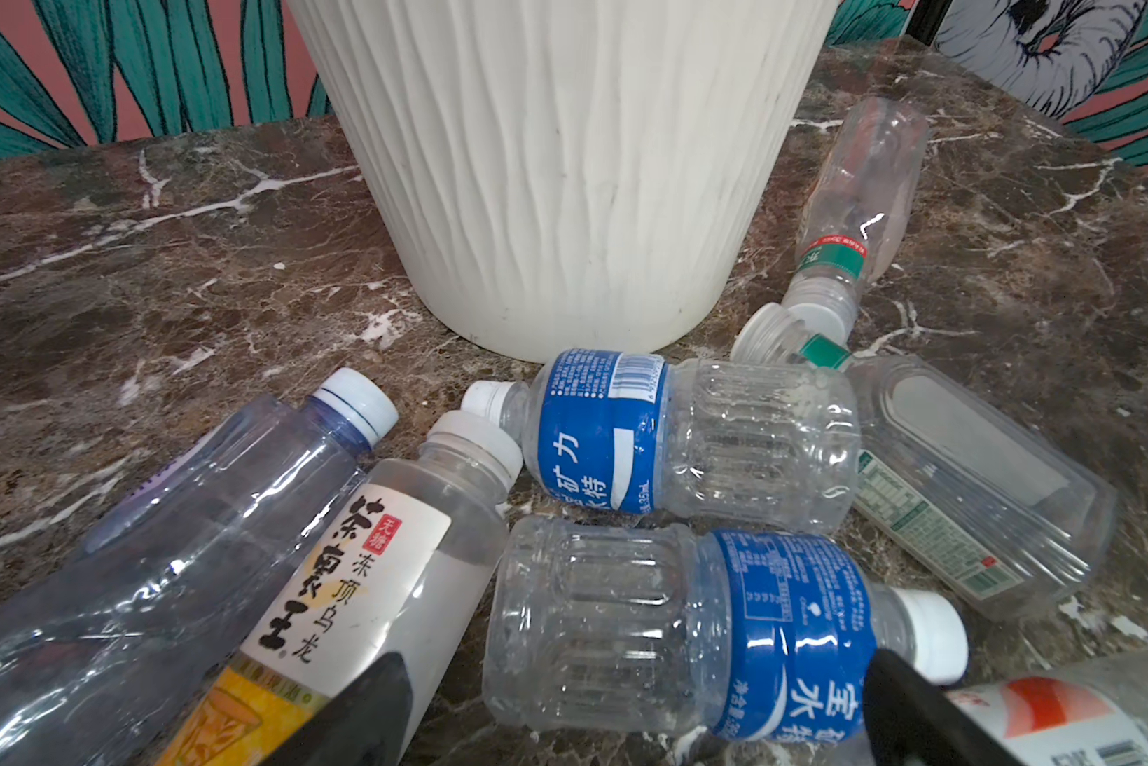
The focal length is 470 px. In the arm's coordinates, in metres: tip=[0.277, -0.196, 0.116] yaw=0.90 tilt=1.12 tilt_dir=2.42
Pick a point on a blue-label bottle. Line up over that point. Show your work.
Blue-label bottle: pixel (672, 633)
Going straight down, the gripper lands at: (609, 716)
Error right in the picture ≈ 0.018 m
Error up in the picture ≈ 0.019 m
Picture right, in the arm's axes = (cos(yaw), sin(yaw)) = (cos(0.90), sin(0.90)) = (0.622, 0.783)
Picture up, in the arm's axes = (-sin(yaw), cos(yaw)) = (-0.783, 0.622)
Move = error right · picture right + error up · picture up = 0.018 · (0.622, 0.783) + 0.019 · (-0.783, 0.622) = (-0.004, 0.026) m
Goal = tip + move = (0.277, -0.196) + (-0.004, 0.026) = (0.273, -0.170) m
Distance to move = √((-0.004)² + 0.026²) = 0.026 m
Lined up already (within 0.02 m)? 0.026 ≥ 0.02, so no
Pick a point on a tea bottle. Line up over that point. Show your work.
Tea bottle: pixel (352, 582)
Going straight down, the gripper lands at: (609, 716)
Error right in the picture ≈ -0.078 m
Error up in the picture ≈ 0.031 m
Picture right, in the arm's axes = (cos(yaw), sin(yaw)) = (cos(0.90), sin(0.90)) = (0.622, 0.783)
Picture up, in the arm's axes = (-sin(yaw), cos(yaw)) = (-0.783, 0.622)
Move = error right · picture right + error up · picture up = -0.078 · (0.622, 0.783) + 0.031 · (-0.783, 0.622) = (-0.073, -0.042) m
Goal = tip + move = (0.277, -0.196) + (-0.073, -0.042) = (0.204, -0.238) m
Distance to move = √((-0.073)² + (-0.042)²) = 0.084 m
Lined up already (within 0.02 m)? 0.084 ≥ 0.02, so no
